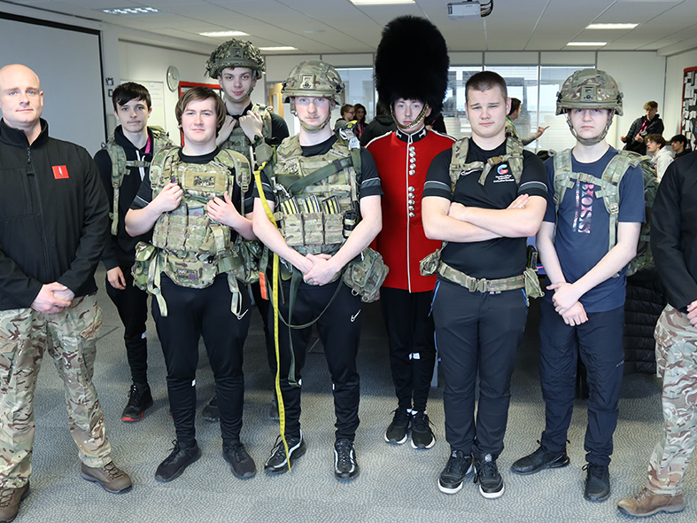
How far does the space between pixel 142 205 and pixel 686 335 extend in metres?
2.35

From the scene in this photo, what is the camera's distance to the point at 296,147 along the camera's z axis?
8.67 feet

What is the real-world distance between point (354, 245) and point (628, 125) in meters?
12.9

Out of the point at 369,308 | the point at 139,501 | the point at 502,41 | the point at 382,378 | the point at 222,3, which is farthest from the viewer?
the point at 502,41

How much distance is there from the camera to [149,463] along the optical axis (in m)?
3.02

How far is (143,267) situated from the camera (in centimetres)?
278

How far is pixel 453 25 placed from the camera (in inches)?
366

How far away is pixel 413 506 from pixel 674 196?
5.54 feet

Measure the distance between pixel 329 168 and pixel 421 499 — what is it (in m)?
1.50

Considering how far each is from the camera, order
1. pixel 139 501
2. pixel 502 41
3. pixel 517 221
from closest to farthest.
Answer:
pixel 517 221 → pixel 139 501 → pixel 502 41

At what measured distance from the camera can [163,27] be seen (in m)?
9.24

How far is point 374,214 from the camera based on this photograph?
2574mm

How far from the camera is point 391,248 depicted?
2881 millimetres

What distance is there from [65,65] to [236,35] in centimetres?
354

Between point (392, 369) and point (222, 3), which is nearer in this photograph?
point (392, 369)

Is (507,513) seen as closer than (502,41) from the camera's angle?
Yes

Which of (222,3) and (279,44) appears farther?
(279,44)

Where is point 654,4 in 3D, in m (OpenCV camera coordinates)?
(3.82, -3.21, 7.29)

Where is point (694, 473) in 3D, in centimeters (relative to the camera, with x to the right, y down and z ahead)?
(163, 100, 274)

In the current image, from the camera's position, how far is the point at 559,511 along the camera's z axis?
2.51 metres

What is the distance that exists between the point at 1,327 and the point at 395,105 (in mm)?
1927

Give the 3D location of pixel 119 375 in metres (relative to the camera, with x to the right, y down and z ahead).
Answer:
(-1.54, 0.77, 4.15)

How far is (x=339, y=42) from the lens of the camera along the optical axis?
11.5 metres
